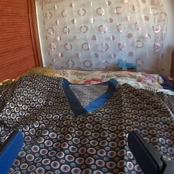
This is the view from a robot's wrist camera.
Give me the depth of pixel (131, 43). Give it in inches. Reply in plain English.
The z-distance from the camera to pixel (131, 43) is 72 inches.
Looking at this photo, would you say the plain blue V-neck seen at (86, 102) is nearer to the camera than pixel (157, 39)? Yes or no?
yes
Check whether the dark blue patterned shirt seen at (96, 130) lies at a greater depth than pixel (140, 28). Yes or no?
no
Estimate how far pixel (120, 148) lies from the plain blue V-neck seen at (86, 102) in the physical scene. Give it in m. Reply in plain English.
Between the plain blue V-neck seen at (86, 102) and pixel (120, 148), the distance is 0.20 metres.
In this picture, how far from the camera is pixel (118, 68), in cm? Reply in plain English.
From the lens, pixel (118, 68) is about 191 centimetres away.
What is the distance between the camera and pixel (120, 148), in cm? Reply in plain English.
The estimated depth of pixel (120, 148) from the camera is 22 centimetres.
